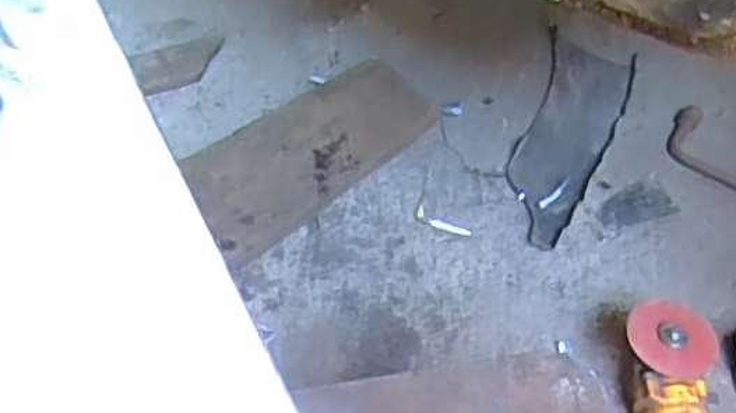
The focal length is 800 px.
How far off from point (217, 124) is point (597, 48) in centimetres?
60.9

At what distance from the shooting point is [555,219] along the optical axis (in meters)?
1.007

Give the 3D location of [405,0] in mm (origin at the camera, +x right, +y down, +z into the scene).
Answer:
(63, -345, 1327)

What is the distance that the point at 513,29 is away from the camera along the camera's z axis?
1.296 meters

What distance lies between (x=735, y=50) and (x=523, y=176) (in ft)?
1.531

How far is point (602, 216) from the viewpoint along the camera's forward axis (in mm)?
1027

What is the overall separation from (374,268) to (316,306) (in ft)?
0.282

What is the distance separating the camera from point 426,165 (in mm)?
1076

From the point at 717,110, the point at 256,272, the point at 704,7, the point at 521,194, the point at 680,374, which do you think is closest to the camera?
the point at 704,7

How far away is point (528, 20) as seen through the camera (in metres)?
1.312

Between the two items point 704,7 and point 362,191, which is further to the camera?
point 362,191

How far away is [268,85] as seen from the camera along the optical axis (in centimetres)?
116.4

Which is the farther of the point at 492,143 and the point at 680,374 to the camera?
the point at 492,143

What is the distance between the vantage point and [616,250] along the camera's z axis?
3.275 ft

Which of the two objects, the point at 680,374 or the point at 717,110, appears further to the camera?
the point at 717,110

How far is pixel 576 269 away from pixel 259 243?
0.386m

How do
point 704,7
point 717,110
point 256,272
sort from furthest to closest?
point 717,110, point 256,272, point 704,7

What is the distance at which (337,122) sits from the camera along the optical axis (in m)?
1.058

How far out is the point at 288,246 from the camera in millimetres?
963

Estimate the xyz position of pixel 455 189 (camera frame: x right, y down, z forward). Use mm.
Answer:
(116, -23, 1049)

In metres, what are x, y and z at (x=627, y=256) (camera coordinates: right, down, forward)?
(0.325, 0.062, 0.992)

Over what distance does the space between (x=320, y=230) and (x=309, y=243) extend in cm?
2.6

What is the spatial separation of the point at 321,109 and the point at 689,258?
514mm
